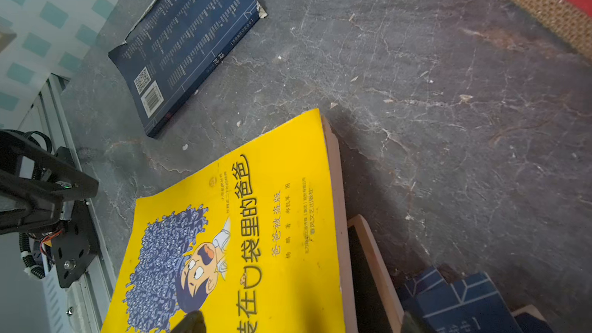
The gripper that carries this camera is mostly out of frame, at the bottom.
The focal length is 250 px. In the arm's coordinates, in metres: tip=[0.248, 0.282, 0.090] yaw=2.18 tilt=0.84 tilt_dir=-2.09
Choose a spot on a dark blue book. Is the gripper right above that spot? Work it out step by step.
Dark blue book: pixel (205, 10)
Where the gripper would land: (325, 321)
Error right in the image ~ -0.155 m
Error up in the image ~ 0.275 m
Image right, in the arm's axes = (cos(yaw), sin(yaw)) = (cos(2.18), sin(2.18)) = (-0.572, 0.820)
Image up, in the arm's axes = (-sin(yaw), cos(yaw)) = (-0.820, -0.572)
Move = error right * image right + error up * image up = -0.155 * (-0.572, 0.820) + 0.275 * (-0.820, -0.572) = (-0.137, -0.284) m
Goal = tip + move = (0.248, 0.282) + (-0.137, -0.284) = (0.111, -0.002) m
Length of the move = sqrt((-0.137)**2 + (-0.284)**2) = 0.315 m
Lined up (within 0.02 m)? 0.315 >= 0.02, so no
